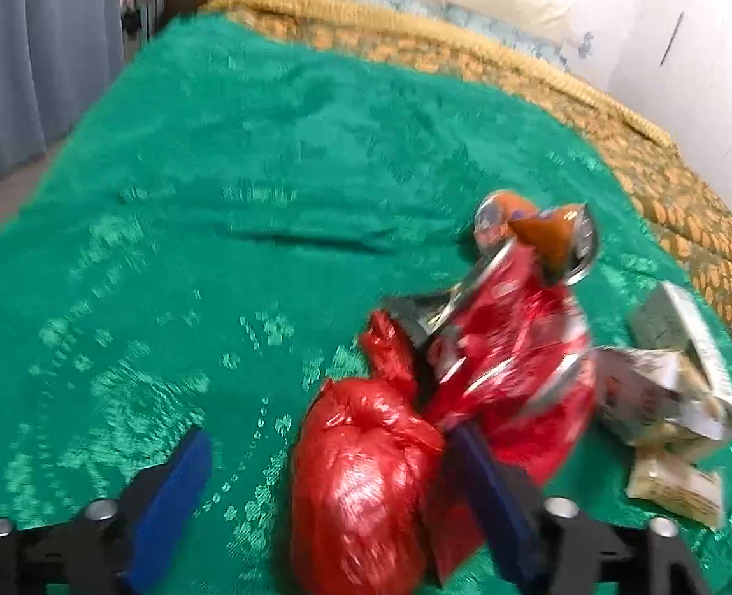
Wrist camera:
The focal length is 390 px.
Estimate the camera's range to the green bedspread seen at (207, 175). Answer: 0.237 m
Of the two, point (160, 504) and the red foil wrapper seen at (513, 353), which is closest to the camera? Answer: Point (160, 504)
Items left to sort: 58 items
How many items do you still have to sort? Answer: You still have 58 items left to sort.
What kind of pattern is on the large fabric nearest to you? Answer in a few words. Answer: Pale floral and dotted pattern
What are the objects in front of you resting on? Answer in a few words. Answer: A green cloth
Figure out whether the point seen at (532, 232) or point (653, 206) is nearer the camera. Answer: The point seen at (532, 232)
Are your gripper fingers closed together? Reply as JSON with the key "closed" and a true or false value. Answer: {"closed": false}
